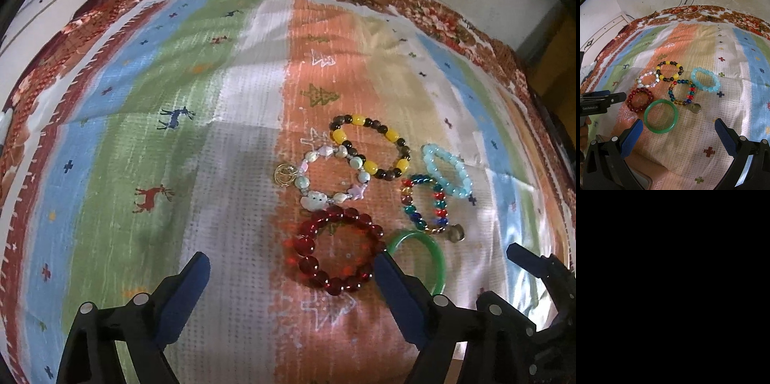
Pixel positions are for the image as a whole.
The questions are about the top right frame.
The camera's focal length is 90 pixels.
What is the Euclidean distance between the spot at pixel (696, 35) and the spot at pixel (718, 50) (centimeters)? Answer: It comes to 14.7 centimeters.
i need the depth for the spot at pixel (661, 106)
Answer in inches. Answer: About 7.6 inches from the camera.
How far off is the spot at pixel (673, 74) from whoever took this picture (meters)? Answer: That's 0.232 meters.
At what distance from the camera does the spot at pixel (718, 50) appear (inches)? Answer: About 9.4 inches from the camera.
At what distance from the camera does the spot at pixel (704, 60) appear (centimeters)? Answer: Close to 22.7 centimeters.
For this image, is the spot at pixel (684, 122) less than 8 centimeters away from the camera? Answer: no
